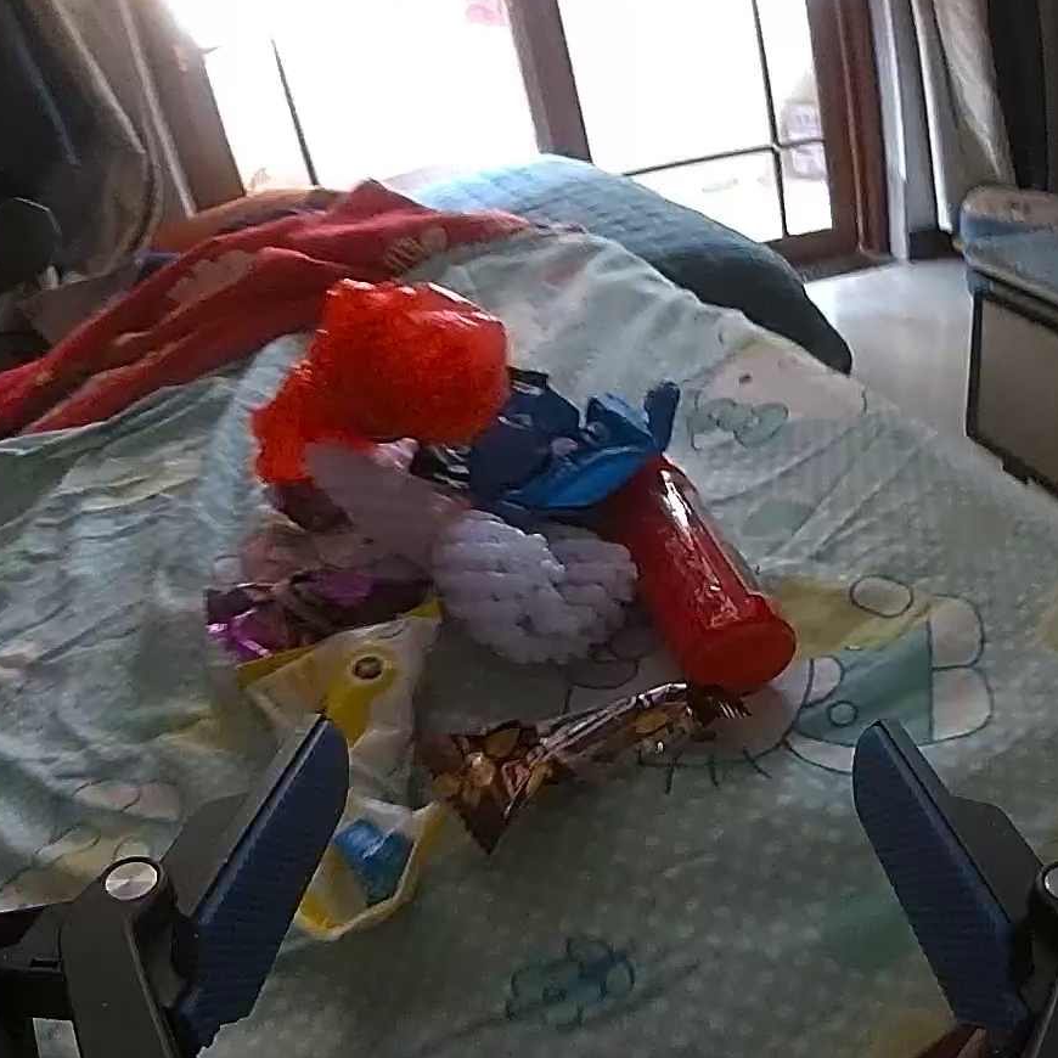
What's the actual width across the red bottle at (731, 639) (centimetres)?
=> roughly 3.0 centimetres
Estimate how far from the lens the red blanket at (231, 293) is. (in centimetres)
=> roughly 52.6 centimetres
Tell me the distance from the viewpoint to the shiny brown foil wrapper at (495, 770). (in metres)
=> roughly 0.171 metres
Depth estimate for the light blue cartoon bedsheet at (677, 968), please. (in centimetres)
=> roughly 14.7 centimetres
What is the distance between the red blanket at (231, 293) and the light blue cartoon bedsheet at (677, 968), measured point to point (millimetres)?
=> roughly 573 millimetres
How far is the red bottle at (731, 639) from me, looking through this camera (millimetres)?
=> roughly 199 millimetres
